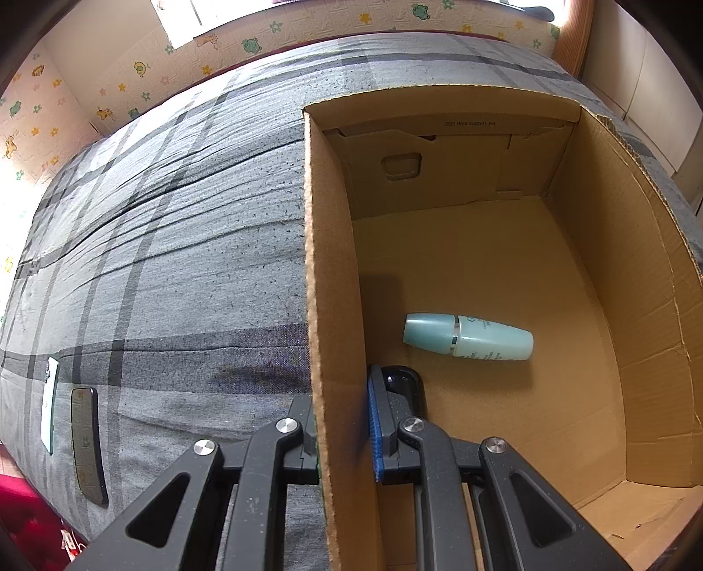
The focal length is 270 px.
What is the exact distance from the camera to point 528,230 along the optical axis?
0.636 ft

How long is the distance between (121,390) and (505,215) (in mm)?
417

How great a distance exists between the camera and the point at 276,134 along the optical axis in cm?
32.0

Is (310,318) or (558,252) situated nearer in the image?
(310,318)

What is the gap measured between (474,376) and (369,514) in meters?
0.115

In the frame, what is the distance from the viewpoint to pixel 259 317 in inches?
8.24

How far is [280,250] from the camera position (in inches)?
9.17

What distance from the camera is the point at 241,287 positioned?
0.225 m

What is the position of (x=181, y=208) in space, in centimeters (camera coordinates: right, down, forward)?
(-22.1, -12.8, 29.9)

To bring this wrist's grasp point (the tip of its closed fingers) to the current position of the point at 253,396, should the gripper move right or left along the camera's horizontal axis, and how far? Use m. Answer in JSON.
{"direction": "left", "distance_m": 0.068}

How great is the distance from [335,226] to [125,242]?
37.7cm

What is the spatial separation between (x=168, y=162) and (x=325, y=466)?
0.539 meters

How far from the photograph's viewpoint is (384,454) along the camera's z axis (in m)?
0.071

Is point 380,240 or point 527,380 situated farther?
point 380,240

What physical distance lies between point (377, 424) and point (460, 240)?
0.172 meters

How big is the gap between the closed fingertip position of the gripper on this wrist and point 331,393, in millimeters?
54

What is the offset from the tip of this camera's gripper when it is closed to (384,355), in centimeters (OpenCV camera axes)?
(2.6, 0.0, 4.9)

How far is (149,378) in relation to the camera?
204mm

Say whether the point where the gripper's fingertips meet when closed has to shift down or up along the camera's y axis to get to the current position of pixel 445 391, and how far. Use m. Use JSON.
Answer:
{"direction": "down", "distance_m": 0.022}

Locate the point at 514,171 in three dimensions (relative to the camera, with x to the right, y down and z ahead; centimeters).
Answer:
(14.4, -11.3, 18.0)

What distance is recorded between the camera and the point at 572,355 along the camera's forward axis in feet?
0.490

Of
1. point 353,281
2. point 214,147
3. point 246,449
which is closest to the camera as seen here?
point 246,449

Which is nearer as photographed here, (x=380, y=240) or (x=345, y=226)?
(x=345, y=226)

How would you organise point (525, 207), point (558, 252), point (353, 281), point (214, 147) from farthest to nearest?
point (214, 147)
point (525, 207)
point (558, 252)
point (353, 281)

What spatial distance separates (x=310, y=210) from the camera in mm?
97

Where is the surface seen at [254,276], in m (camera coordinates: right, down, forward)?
(-0.080, -0.024, 0.228)

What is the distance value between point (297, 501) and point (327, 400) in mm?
129
